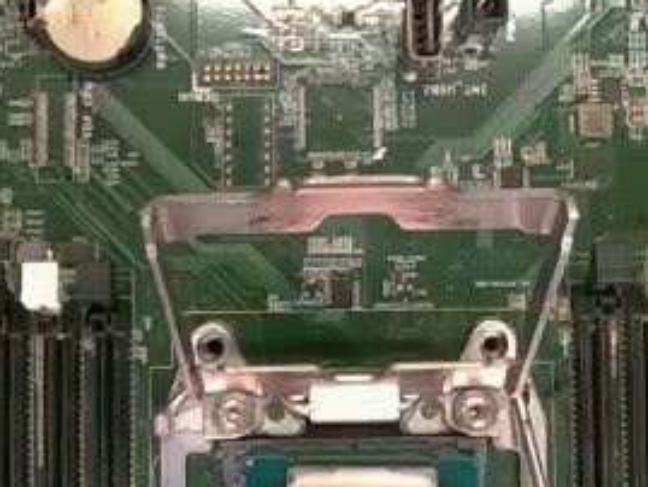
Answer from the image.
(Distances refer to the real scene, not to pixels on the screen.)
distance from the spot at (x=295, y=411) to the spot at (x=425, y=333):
1.2 inches.
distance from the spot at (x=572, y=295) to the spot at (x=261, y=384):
2.5 inches.
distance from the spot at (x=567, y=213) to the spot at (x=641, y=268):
0.7 inches.
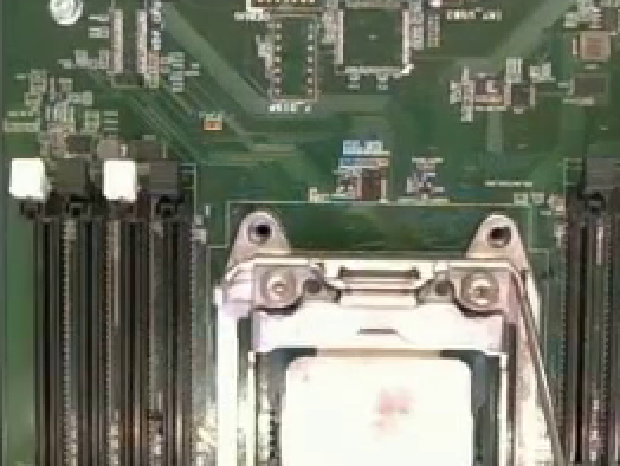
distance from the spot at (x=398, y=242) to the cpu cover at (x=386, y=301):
0.6 inches.
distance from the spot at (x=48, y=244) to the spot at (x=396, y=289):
3.2 inches.
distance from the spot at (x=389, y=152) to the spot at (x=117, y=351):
3.1 inches.
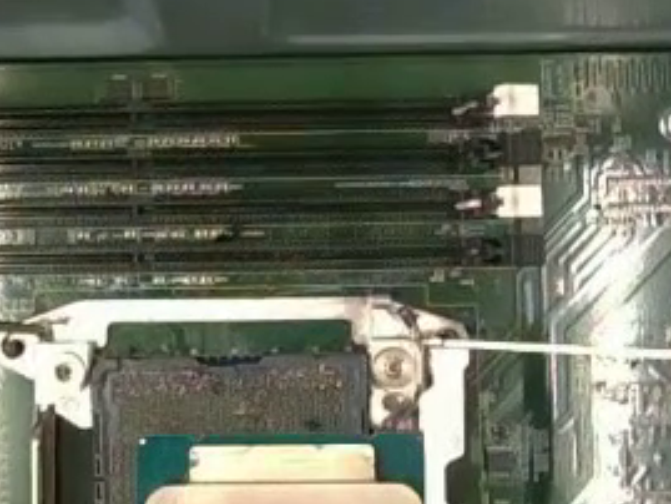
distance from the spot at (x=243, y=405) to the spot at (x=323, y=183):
2.0 inches.
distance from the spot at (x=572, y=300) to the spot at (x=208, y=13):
4.0 inches.
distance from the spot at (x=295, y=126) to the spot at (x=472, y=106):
1.5 inches.
